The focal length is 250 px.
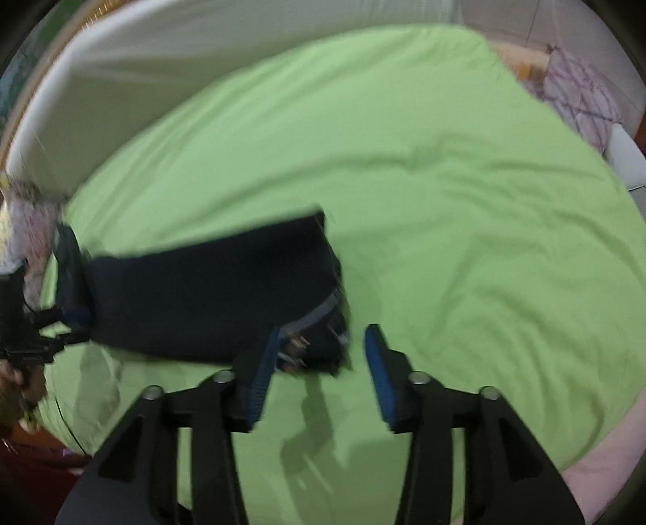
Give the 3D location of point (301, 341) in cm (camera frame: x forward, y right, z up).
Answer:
(15.1, -1.2, -4.7)

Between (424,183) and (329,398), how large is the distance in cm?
18.8

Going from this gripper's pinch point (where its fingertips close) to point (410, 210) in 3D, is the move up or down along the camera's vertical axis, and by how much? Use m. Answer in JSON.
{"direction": "up", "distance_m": 0.083}

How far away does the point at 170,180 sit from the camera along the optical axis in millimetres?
316

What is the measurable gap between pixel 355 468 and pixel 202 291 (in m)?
0.183

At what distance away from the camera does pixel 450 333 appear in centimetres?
14.3

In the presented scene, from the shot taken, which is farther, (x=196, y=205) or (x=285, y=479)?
(x=196, y=205)

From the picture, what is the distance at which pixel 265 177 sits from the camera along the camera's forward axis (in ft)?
0.799

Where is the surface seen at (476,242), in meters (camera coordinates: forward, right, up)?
(0.159, 0.116, 0.018)

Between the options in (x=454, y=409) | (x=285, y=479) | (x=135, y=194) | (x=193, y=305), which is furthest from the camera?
(x=135, y=194)

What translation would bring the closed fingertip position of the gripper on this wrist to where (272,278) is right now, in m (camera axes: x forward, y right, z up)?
(0.049, -0.036, 0.028)

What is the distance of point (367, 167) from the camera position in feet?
0.721

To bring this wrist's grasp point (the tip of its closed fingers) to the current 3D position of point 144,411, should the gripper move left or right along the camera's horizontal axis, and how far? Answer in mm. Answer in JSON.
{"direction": "left", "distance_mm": 58}

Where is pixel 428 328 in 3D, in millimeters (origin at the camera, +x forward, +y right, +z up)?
(153, 73, -42)

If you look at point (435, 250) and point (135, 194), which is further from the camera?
point (135, 194)

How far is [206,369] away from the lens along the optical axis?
18.3 centimetres

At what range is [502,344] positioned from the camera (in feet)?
0.387

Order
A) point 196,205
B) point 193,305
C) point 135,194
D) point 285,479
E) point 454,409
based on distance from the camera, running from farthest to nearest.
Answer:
point 135,194 > point 196,205 > point 193,305 > point 285,479 > point 454,409

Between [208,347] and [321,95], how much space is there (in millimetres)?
325

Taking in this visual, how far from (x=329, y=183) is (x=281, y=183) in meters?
0.049

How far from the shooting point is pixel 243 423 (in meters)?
0.060

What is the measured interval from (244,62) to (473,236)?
0.554m

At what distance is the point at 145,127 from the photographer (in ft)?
1.353

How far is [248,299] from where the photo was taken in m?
0.180

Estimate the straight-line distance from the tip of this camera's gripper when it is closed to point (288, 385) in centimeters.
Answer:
6.5

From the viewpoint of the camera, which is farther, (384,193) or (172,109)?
(172,109)

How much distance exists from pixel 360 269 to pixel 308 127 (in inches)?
7.06
